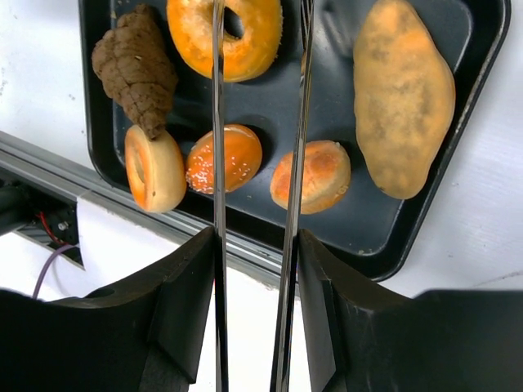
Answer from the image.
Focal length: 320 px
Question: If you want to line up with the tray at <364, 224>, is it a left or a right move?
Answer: right

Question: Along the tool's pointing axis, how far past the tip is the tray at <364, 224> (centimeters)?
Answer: 8.0 centimeters

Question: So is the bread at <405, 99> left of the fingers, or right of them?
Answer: right

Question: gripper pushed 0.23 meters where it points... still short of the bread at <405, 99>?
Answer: no

